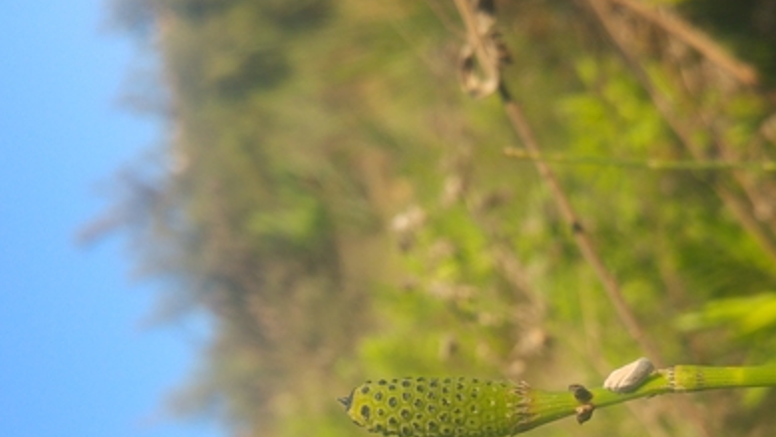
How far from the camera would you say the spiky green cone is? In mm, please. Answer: Close to 123 millimetres.
